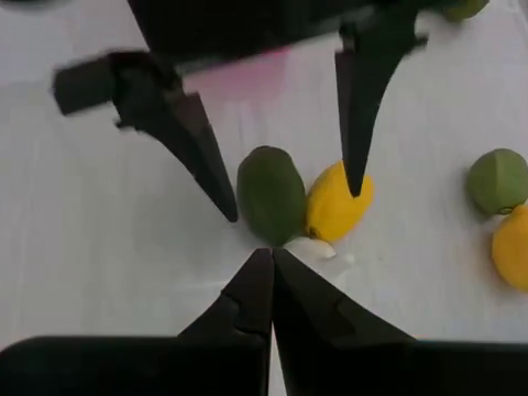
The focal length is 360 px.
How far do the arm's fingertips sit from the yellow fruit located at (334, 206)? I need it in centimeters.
16.0
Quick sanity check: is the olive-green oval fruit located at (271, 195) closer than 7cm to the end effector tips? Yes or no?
No
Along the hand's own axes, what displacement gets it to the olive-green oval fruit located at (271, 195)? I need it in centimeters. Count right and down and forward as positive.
(1.1, 3.0, 14.1)
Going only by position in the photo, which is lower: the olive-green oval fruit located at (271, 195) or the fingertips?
The fingertips
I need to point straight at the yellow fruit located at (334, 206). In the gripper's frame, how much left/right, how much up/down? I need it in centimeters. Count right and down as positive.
(5.8, 4.0)
